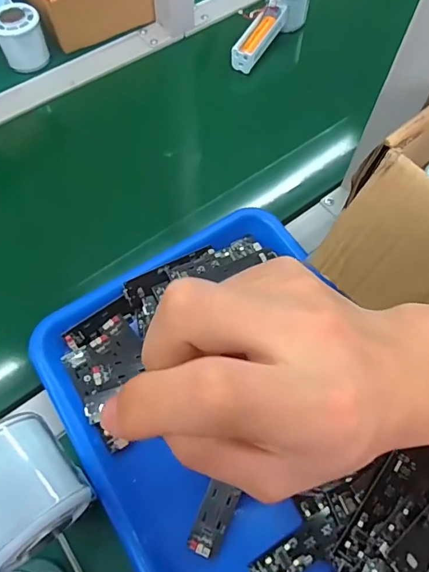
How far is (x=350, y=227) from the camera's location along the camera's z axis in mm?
321

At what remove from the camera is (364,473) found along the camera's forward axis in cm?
34.6

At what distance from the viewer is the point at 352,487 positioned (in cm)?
34.2

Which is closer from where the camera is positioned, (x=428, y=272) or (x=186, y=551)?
(x=428, y=272)

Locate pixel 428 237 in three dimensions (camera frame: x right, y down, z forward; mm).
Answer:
(137, -32, 291)

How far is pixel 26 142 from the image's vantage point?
1.052 metres

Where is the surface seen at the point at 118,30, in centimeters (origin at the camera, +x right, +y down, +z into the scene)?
(-12.8, -33.8, 58.2)

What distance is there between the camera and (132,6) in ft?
1.858

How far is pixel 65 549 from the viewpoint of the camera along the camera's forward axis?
0.343 m

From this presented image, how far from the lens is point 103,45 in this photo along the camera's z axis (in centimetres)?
58.1

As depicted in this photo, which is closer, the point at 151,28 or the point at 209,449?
the point at 209,449

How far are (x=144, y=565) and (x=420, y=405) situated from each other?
0.239 m

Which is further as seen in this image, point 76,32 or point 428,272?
point 76,32

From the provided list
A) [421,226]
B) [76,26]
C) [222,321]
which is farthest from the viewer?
[76,26]

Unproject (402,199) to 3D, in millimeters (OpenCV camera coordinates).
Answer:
(122, -57, 293)

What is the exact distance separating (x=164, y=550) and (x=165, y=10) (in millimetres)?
581

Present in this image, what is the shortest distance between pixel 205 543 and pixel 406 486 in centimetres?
15.0

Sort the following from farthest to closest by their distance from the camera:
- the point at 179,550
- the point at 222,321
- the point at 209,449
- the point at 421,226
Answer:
the point at 179,550 → the point at 421,226 → the point at 209,449 → the point at 222,321

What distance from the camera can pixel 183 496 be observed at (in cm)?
34.9

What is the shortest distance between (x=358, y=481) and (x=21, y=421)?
23.9 cm

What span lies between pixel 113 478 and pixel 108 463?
1.1 centimetres

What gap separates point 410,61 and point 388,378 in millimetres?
266

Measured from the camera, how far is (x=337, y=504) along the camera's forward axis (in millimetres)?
338
